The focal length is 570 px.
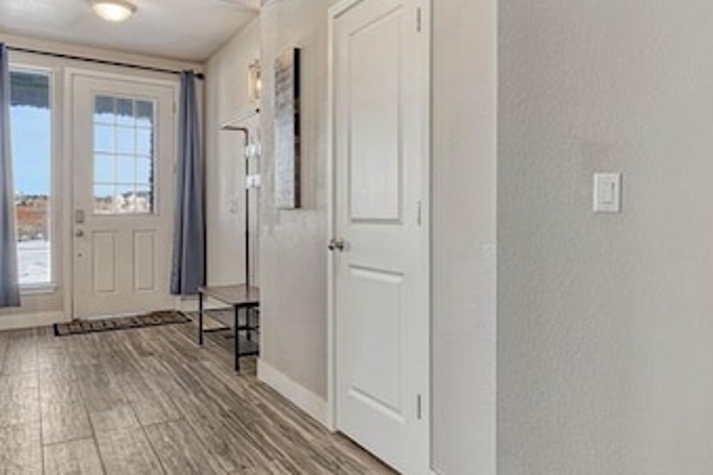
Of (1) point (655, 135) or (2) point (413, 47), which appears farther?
(2) point (413, 47)

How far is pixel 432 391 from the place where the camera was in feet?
6.98

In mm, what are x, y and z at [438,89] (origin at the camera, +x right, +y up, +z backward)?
(314, 548, -2051)

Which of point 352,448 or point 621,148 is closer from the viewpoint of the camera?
point 621,148

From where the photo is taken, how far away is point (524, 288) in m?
1.75

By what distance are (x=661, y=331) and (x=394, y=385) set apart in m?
1.13

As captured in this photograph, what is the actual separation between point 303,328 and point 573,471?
1.79 metres

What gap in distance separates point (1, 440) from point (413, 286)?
212 centimetres

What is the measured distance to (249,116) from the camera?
515 centimetres

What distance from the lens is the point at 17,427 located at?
3.14 m

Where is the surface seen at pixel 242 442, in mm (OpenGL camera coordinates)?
(-495, -946, -2800)

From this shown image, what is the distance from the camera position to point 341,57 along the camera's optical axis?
276 centimetres

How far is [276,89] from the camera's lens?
3436 mm

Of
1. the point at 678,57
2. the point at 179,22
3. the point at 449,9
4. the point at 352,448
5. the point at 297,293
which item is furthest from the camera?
the point at 179,22

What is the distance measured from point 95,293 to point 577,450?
208 inches

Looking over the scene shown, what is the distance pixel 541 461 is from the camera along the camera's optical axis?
177 cm

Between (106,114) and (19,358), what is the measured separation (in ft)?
8.22

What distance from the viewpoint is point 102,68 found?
5.90m

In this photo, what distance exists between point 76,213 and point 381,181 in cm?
437

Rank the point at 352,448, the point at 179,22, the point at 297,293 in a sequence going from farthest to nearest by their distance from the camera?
the point at 179,22 > the point at 297,293 > the point at 352,448

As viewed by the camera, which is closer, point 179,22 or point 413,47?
point 413,47

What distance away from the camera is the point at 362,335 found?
2629 mm

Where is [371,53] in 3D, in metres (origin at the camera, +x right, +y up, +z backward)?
(0.08, 0.82, -2.50)
